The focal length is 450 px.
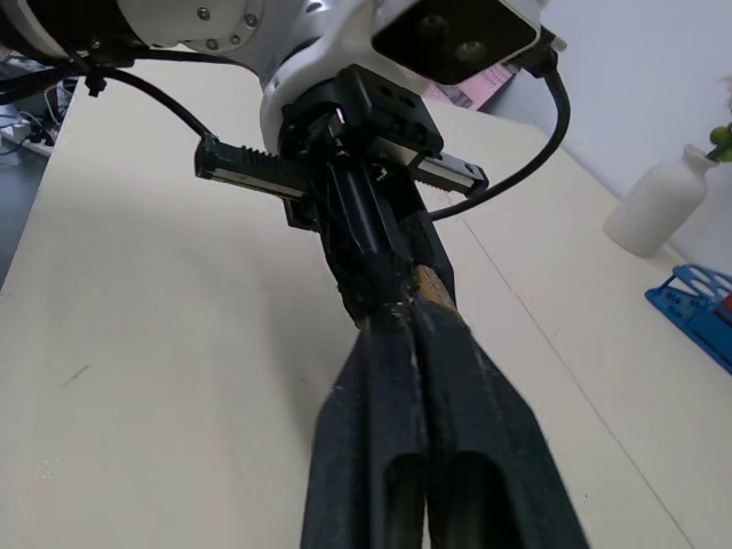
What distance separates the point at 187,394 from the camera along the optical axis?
0.235 m

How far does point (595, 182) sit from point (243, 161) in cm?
74.1

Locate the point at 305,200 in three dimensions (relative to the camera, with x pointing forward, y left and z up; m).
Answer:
(0.152, 0.018, 0.025)

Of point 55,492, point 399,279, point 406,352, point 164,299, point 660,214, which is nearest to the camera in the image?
point 406,352

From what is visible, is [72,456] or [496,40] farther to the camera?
[72,456]

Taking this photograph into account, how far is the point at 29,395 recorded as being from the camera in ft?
0.671

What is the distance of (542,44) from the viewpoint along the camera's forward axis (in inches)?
5.44

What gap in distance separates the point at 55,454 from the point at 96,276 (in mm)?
107

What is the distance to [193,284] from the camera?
286mm

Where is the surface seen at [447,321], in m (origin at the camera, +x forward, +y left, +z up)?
(0.076, -0.015, -0.008)

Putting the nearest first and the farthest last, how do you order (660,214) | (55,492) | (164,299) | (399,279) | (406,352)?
1. (406,352)
2. (399,279)
3. (55,492)
4. (164,299)
5. (660,214)

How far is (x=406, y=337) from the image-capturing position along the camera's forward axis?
0.075 metres

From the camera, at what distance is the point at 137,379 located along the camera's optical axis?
0.231m

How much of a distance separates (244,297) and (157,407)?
0.295ft

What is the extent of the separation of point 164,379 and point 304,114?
16.1 cm

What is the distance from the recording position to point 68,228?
0.280 meters

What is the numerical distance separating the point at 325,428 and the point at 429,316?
0.086 ft

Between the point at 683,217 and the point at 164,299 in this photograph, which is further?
the point at 683,217

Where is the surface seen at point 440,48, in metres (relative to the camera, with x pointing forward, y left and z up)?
(0.134, -0.024, 0.068)

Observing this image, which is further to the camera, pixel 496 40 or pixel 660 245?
pixel 660 245

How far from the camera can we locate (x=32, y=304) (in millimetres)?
236

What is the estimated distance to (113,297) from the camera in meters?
0.258

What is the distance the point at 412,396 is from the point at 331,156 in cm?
10.1
